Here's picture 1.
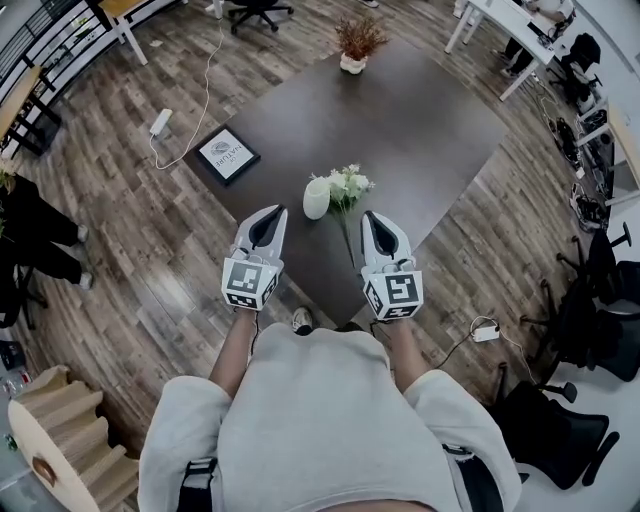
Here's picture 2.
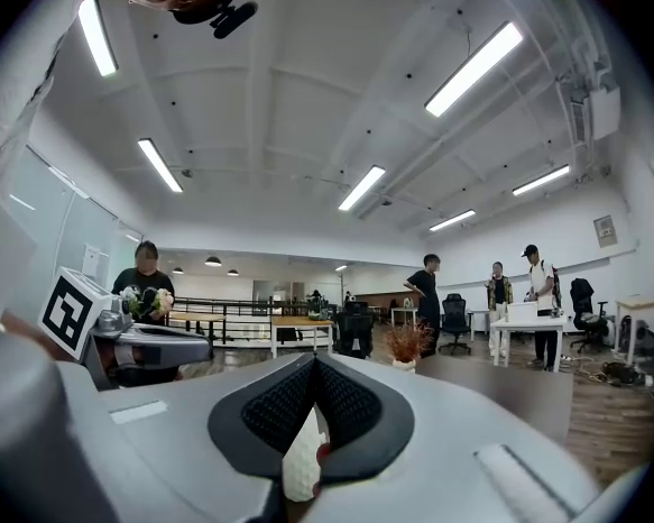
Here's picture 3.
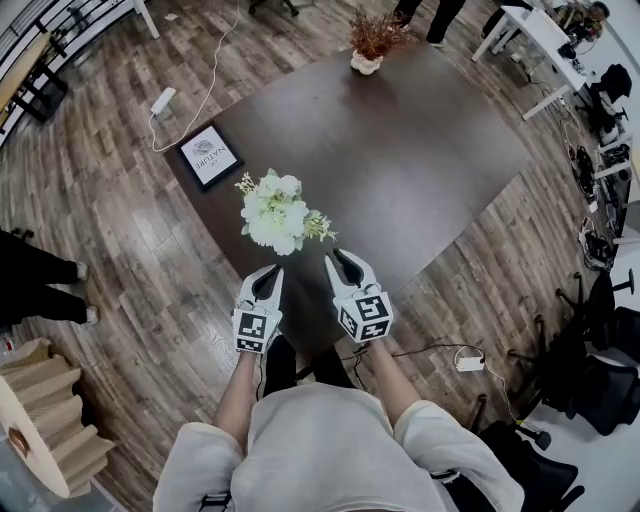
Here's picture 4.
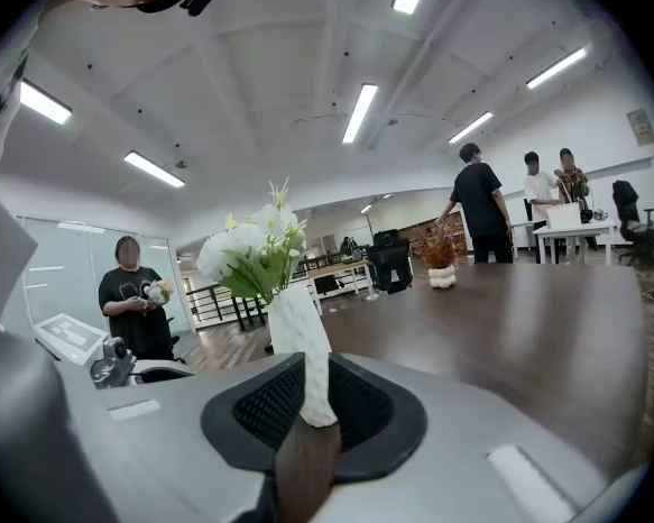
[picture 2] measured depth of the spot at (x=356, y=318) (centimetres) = 204
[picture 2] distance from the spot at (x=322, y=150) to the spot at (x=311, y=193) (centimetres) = 129
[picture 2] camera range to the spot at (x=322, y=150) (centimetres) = 270
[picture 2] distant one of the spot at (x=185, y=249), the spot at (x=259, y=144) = spot at (x=185, y=249)
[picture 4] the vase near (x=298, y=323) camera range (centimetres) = 18
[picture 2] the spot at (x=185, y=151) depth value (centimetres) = 220
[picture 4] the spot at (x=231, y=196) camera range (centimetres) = 334
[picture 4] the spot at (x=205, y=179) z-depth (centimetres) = 323
